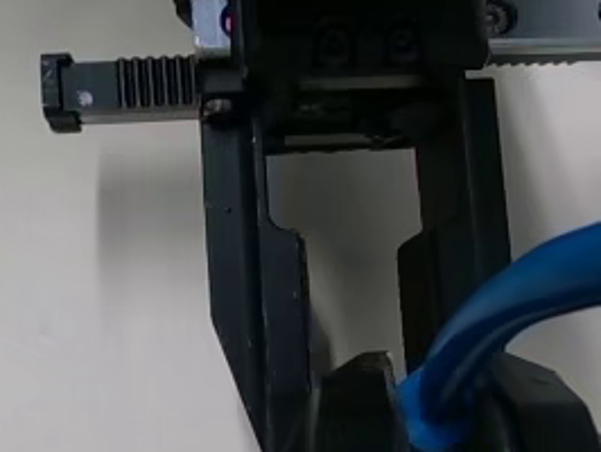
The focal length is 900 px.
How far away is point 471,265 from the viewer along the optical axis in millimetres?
134

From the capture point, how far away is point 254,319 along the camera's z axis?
12.8cm

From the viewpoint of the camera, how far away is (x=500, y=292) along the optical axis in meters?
0.070

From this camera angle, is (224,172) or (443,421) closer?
(443,421)

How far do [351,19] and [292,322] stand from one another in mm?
43

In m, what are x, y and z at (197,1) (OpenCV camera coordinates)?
(-0.015, -0.032, 0.134)

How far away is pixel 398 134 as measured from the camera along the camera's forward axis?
0.149 meters

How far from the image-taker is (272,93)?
0.132 metres

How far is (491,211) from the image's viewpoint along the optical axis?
0.443ft

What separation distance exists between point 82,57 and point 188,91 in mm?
71

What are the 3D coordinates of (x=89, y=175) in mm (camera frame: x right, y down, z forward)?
(-45, -10, 195)

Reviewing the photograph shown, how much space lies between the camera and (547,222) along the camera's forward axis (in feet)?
0.635

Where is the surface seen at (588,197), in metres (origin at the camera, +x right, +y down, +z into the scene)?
(0.065, -0.006, 0.198)

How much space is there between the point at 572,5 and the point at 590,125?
0.074 meters

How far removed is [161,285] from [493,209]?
75 mm

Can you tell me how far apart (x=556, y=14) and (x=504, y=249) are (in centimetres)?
3.8

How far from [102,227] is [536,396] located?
128 millimetres

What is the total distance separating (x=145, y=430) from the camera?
0.536ft

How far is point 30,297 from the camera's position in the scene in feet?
0.589
